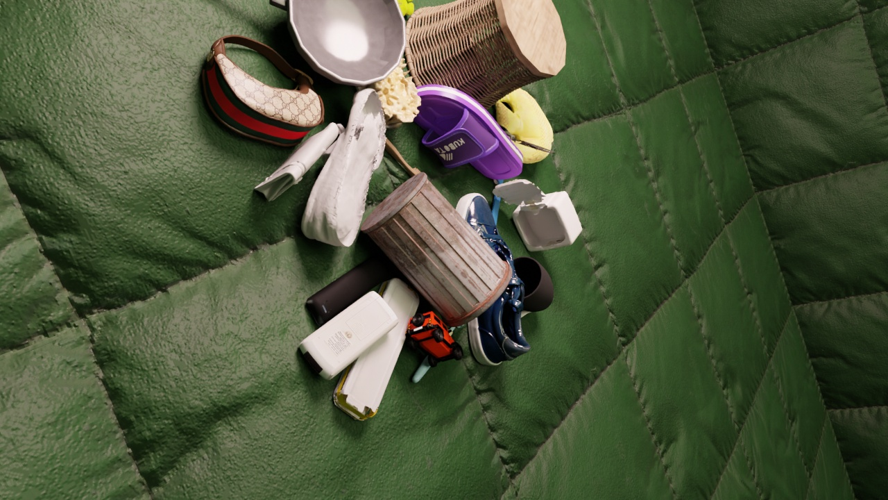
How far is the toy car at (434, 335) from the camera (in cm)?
92.2
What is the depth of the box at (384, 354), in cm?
88.7
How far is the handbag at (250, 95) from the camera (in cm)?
82.4
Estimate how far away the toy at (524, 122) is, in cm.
128.0
